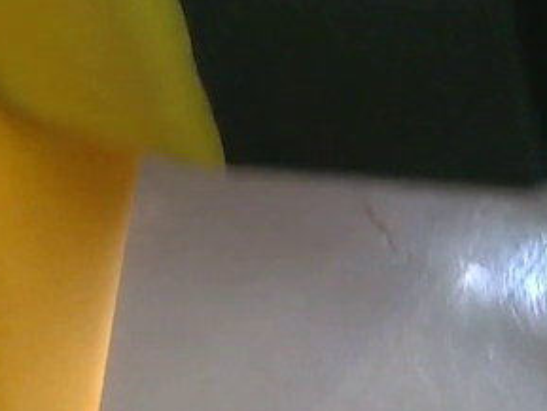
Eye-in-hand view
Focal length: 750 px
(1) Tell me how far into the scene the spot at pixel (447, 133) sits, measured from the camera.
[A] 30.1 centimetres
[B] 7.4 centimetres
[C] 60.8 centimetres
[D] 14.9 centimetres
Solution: [B] 7.4 centimetres
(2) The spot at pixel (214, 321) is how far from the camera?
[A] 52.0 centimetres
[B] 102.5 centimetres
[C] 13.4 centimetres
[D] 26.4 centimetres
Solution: [C] 13.4 centimetres
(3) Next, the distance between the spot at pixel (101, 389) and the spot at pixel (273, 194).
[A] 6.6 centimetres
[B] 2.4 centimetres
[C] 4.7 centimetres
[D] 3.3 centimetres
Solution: [C] 4.7 centimetres
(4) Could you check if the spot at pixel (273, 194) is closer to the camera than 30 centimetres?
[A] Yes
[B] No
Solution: [A] Yes
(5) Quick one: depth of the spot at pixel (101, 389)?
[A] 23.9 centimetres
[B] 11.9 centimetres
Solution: [B] 11.9 centimetres
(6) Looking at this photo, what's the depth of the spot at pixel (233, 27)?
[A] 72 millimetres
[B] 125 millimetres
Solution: [A] 72 millimetres
